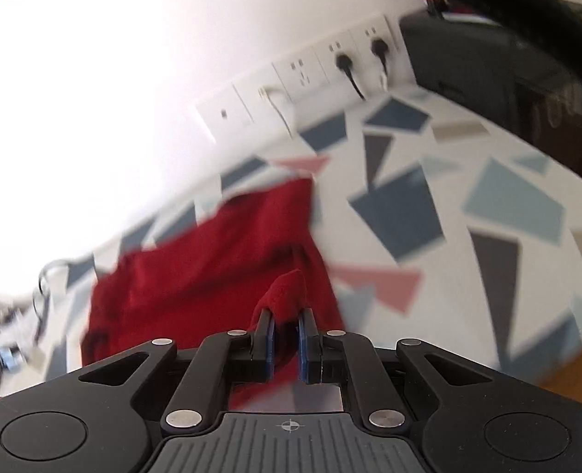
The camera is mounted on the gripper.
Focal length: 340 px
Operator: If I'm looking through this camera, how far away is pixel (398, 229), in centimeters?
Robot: 38.2 centimeters
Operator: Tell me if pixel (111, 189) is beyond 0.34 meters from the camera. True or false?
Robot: true
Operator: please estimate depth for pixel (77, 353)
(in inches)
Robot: 19.2 inches
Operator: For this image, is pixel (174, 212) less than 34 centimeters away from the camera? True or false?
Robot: false
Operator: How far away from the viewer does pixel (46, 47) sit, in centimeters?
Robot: 43.5 centimeters
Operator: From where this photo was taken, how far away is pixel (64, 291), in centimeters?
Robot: 66.8 centimeters
